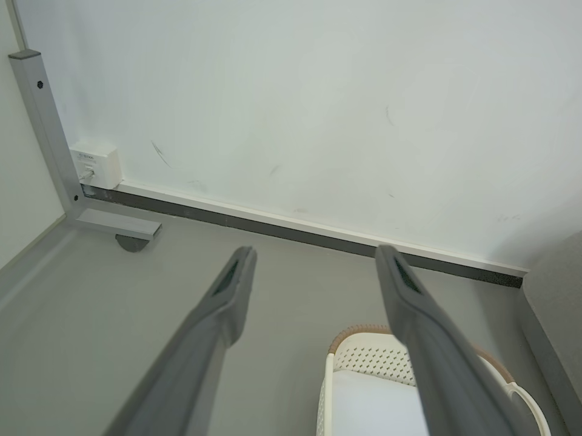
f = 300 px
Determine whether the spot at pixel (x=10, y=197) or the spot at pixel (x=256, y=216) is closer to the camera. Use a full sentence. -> When the spot at pixel (x=10, y=197) and the spot at pixel (x=256, y=216) are compared by distance to the camera, the closer is the spot at pixel (x=10, y=197).
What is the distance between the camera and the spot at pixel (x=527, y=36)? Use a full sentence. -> The scene depth at the spot at pixel (x=527, y=36) is 46.8 cm.
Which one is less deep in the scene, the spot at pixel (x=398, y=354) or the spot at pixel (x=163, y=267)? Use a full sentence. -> Measured from the camera, the closer of the spot at pixel (x=398, y=354) and the spot at pixel (x=163, y=267) is the spot at pixel (x=398, y=354).
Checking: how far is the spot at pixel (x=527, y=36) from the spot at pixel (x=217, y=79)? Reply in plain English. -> Straight-line distance, the spot at pixel (x=527, y=36) to the spot at pixel (x=217, y=79): 54.7 cm.
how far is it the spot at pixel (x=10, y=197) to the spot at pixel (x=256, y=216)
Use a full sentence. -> A straight line from the spot at pixel (x=10, y=197) to the spot at pixel (x=256, y=216) would be 45.4 cm long.
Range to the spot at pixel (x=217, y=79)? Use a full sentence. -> The distance between the lens and the spot at pixel (x=217, y=79) is 58.5 cm.
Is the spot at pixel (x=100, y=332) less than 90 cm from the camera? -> Yes.
